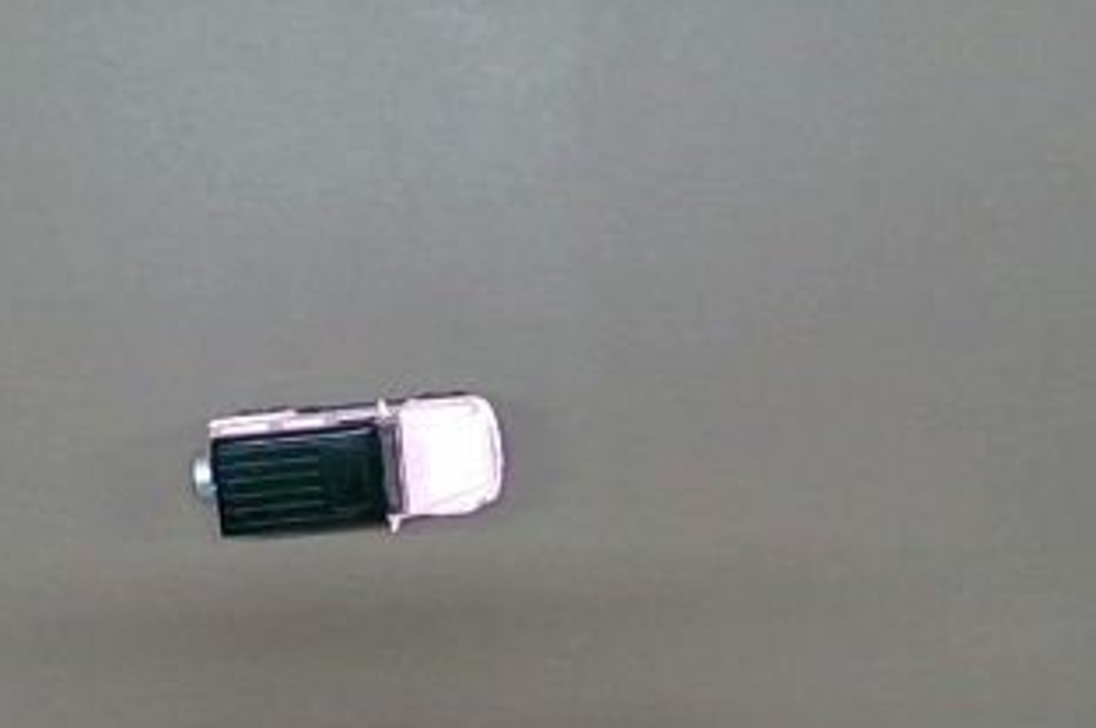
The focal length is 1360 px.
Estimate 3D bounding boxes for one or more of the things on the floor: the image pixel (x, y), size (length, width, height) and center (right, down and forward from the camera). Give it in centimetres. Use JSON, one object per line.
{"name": "pink toy car", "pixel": [397, 463], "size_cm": [12.7, 5.3, 4.4], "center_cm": [-8.5, 4.3, 58.6]}

